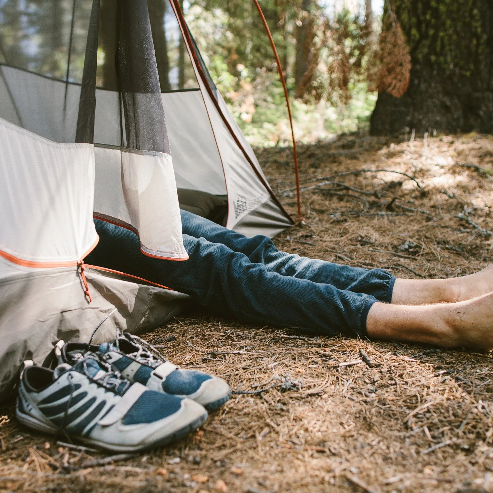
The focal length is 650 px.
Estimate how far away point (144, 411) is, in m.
0.94
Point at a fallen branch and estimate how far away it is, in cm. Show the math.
Position in the image: (357, 173)
Opposite edges: (282, 191), (414, 178)
Apparent size = √((414 − 282)² + (191 − 178)²) = 133 px
True size ≈ 45.4 cm
Distance from the camera = focal length × true size / apparent size = 650 × 45.4 / 133 = 221.9 cm
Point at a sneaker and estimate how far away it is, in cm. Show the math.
Position in the image: (101, 407)
Opposite edges: (19, 391), (199, 425)
Apparent size = √((199 − 19)² + (425 − 391)²) = 183 px
True size ≈ 27.0 cm
Distance from the camera = focal length × true size / apparent size = 650 × 27.0 / 183 = 95.9 cm
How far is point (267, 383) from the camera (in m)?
1.07
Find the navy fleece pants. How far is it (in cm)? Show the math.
Position in the image: (252, 279)
Opposite edges: (99, 244), (388, 301)
Apparent size = √((388 − 99)² + (301 − 244)²) = 295 px
True size ≈ 56.3 cm
Distance from the camera = focal length × true size / apparent size = 650 × 56.3 / 295 = 124.1 cm
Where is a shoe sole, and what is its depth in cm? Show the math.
Position in the image: (107, 446)
Opposite edges: (19, 421), (202, 424)
Apparent size = √((202 − 19)² + (424 − 421)²) = 183 px
True size ≈ 26.5 cm
Distance from the camera = focal length × true size / apparent size = 650 × 26.5 / 183 = 94.1 cm
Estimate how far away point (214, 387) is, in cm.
99.8
